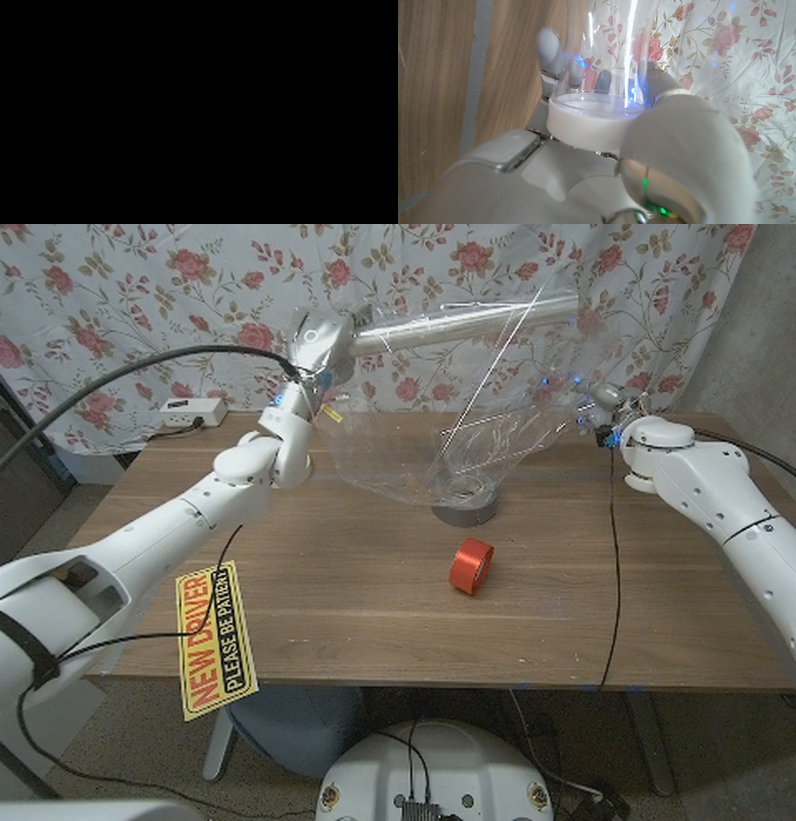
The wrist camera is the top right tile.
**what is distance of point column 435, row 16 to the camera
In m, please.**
about 0.149 metres

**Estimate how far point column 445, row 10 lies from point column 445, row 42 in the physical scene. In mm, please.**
about 31 millimetres

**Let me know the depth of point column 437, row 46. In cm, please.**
about 15.9 centimetres

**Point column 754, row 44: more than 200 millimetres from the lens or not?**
yes

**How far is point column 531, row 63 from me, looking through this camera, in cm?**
about 29.2 centimetres

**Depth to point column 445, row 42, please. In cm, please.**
about 16.4 centimetres

